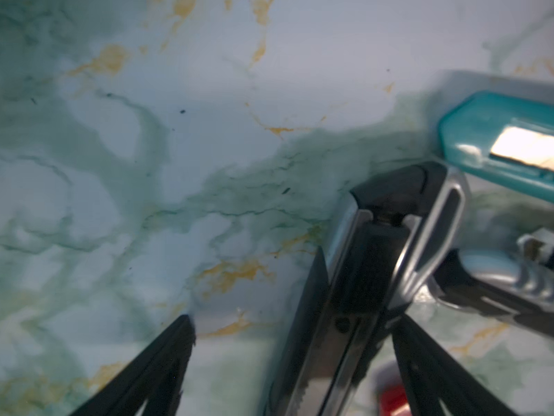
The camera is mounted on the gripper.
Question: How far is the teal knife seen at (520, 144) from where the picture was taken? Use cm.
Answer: About 6.9 cm

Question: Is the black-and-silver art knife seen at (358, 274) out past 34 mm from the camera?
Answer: Yes

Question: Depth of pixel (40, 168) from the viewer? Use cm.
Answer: About 8.9 cm

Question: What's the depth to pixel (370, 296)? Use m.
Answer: About 0.075 m

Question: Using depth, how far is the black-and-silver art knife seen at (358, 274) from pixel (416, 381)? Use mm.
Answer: About 45 mm

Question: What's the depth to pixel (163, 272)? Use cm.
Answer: About 9.7 cm

